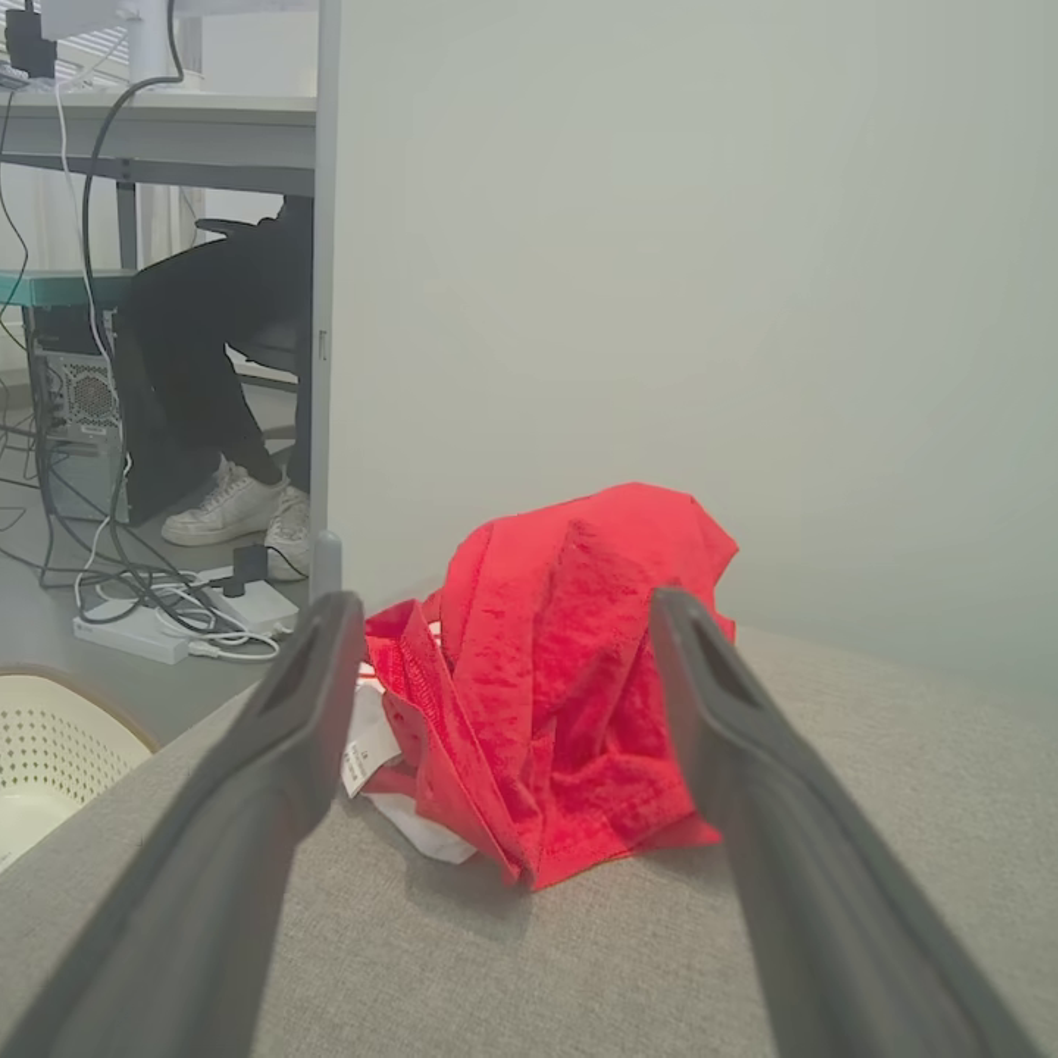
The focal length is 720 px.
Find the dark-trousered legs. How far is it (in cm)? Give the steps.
Location: (196, 354)
Opposite edges: (211, 543), (212, 241)
Apparent span = √((212 − 211)² + (543 − 241)²) = 302 px
True span ≈ 62.1 cm
Depth = focal length × true span ÷ apparent span = 720 × 62.1 ÷ 302 = 148.1 cm
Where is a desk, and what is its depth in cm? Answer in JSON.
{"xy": [91, 127], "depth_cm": 90.8}
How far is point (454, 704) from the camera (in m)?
0.27
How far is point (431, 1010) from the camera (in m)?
0.24
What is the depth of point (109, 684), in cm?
103.9
